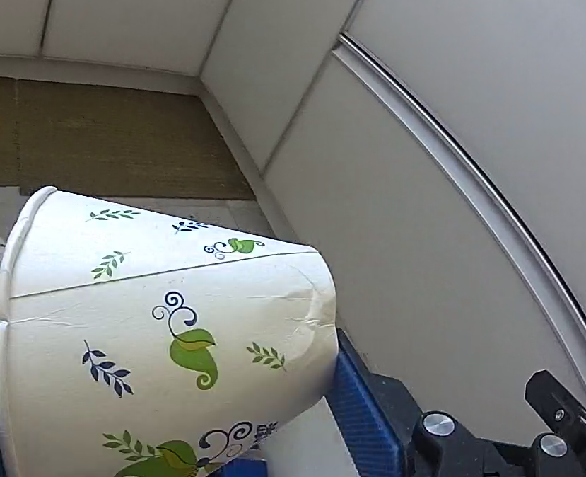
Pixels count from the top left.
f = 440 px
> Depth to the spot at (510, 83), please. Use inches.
I'd estimate 17.7 in.
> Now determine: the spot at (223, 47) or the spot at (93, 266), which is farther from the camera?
Farther: the spot at (223, 47)
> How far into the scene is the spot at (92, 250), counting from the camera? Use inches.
I'd estimate 3.5 in.
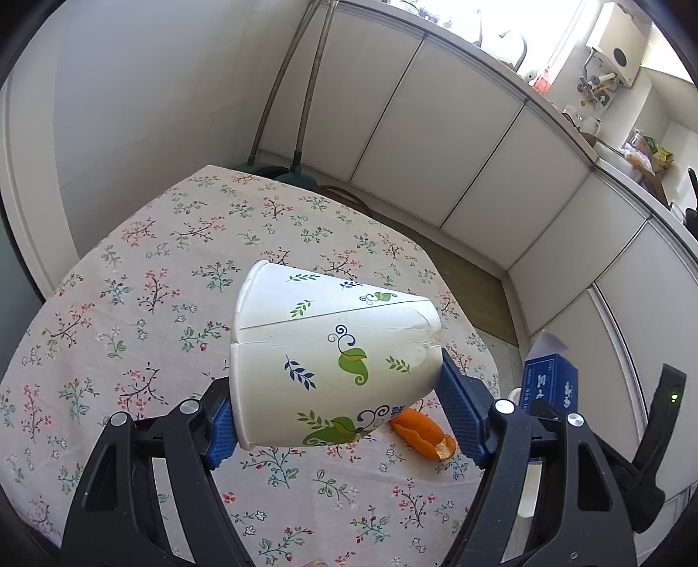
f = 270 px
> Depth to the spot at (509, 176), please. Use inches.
I'd estimate 31.9 in.
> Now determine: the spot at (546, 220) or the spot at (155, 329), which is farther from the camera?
Farther: the spot at (546, 220)
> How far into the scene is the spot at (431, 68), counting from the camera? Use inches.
I'd estimate 24.5 in.
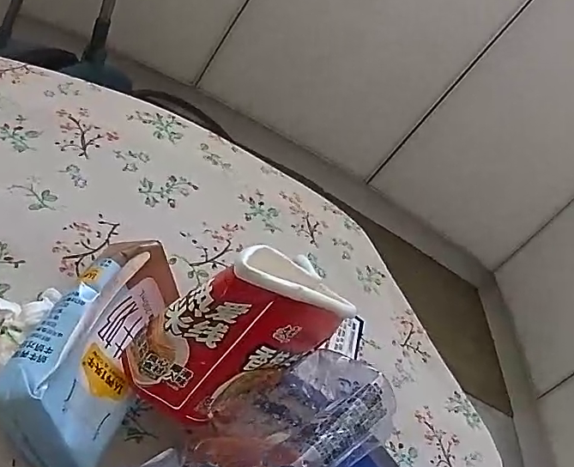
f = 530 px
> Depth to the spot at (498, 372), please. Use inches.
I'd estimate 42.6 in.
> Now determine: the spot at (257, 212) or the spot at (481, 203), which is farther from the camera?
Farther: the spot at (481, 203)
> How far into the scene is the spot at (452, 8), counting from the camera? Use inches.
I'd estimate 34.4 in.
